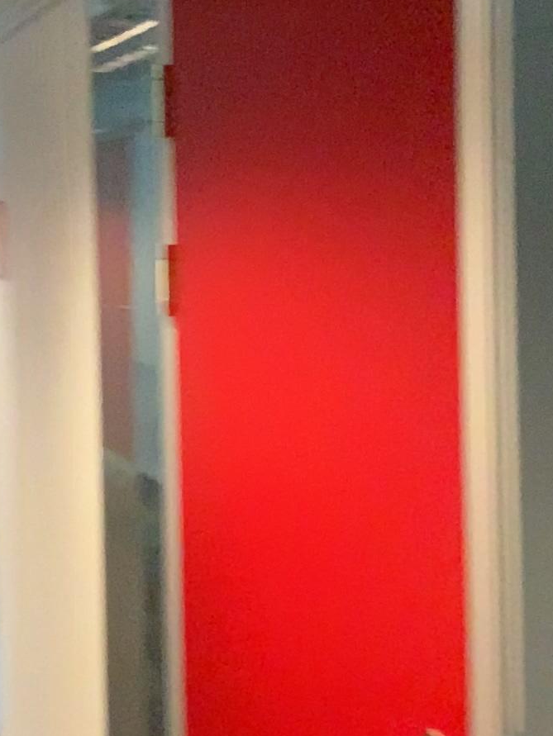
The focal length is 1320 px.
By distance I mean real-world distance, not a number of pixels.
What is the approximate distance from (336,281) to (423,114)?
0.92 feet

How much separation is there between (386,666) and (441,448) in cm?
27

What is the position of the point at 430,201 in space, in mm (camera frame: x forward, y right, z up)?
(1339, 155, 168)

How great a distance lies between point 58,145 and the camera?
280 centimetres

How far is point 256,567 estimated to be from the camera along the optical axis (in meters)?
1.85

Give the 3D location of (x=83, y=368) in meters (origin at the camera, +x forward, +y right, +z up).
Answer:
(2.82, -0.41, 0.00)

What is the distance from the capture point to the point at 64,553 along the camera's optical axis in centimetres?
296

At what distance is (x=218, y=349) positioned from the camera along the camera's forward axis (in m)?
1.94

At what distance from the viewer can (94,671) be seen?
281 centimetres

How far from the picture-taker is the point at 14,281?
118 inches

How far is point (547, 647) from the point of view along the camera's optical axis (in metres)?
1.36

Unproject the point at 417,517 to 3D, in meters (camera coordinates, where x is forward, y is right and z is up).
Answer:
(1.40, 0.14, -0.15)

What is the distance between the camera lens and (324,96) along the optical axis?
5.08ft

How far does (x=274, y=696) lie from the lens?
182 cm
